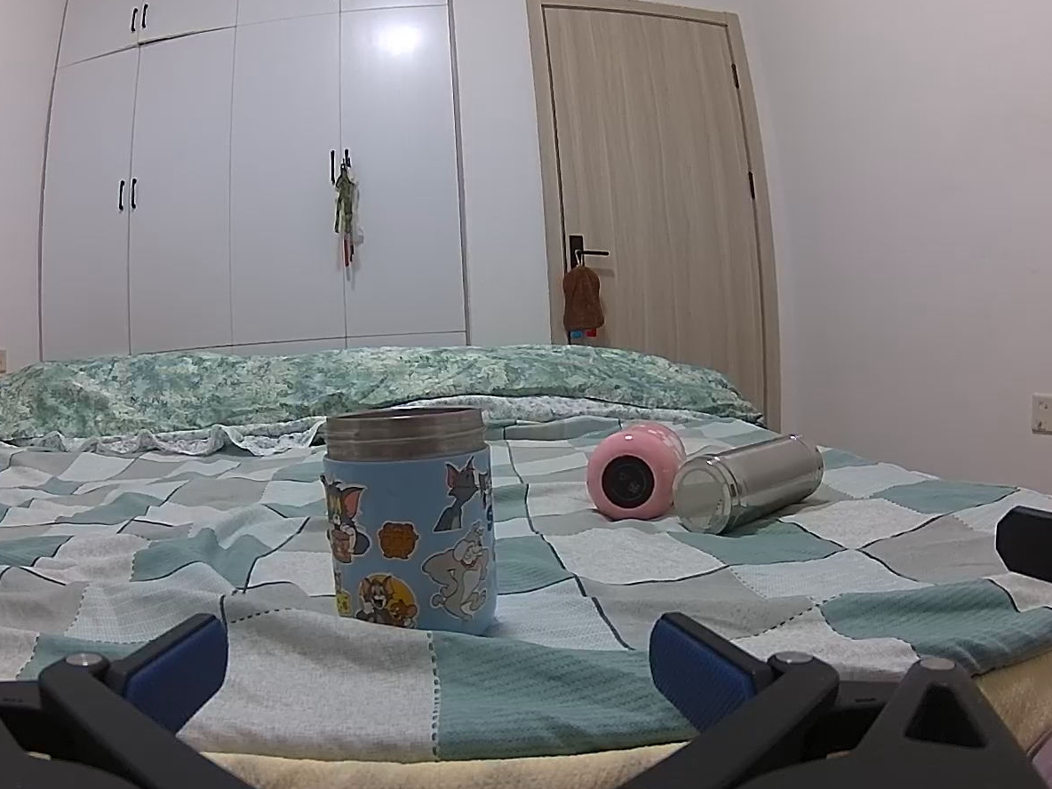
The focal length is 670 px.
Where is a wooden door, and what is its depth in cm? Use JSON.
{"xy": [652, 200], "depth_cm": 231.8}
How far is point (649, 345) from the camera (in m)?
2.381
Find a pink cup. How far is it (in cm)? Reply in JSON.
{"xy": [634, 469], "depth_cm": 54.5}
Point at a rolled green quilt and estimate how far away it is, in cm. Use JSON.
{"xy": [354, 386], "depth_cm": 119.4}
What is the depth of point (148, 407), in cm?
124.3
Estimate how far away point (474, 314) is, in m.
2.351
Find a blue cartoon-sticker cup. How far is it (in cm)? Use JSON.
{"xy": [410, 514], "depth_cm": 29.2}
